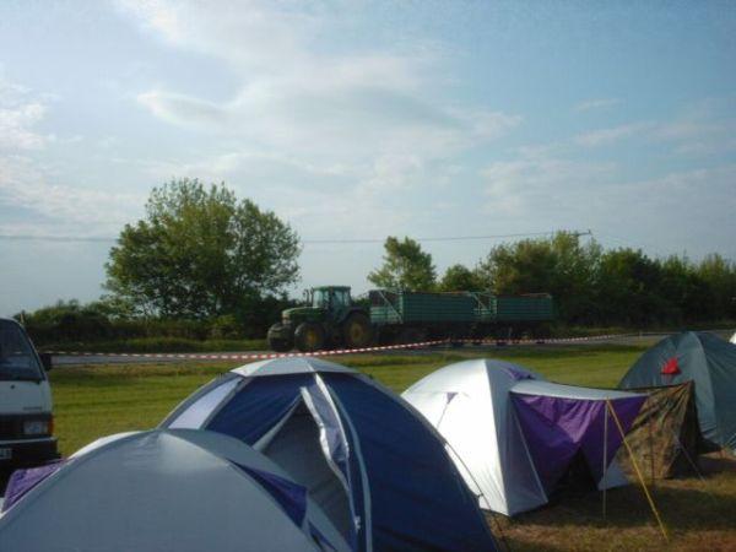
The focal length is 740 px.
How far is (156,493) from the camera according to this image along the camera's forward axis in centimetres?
416

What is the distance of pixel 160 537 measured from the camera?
399cm

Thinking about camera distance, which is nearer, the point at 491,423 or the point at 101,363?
the point at 491,423

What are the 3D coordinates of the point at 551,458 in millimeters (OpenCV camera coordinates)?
(1936, 1923, 7832)

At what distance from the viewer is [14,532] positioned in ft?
12.7

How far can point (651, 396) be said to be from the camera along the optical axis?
30.7 ft

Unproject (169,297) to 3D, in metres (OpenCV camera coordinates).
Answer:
(-11.88, 1.29, 44.50)

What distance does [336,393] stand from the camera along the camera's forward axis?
6.55m

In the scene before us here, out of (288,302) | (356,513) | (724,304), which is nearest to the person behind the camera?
(356,513)

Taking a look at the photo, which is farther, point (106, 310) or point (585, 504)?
point (106, 310)

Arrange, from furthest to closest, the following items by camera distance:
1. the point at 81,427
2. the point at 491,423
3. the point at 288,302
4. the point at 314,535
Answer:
the point at 288,302 > the point at 81,427 > the point at 491,423 > the point at 314,535

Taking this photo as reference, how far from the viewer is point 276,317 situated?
4166 centimetres

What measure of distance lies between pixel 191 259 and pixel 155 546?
137 ft

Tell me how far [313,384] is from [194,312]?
3904 cm

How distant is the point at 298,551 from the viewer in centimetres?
420

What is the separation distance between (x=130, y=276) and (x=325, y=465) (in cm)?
4018

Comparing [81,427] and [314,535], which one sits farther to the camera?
[81,427]

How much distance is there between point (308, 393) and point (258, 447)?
2.06 feet

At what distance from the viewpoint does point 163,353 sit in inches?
1217

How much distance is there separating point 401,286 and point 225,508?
45.1 metres

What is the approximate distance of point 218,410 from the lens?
6.58m

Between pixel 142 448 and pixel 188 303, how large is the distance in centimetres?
4109

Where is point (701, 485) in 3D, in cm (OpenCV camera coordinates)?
(400, 251, 891)
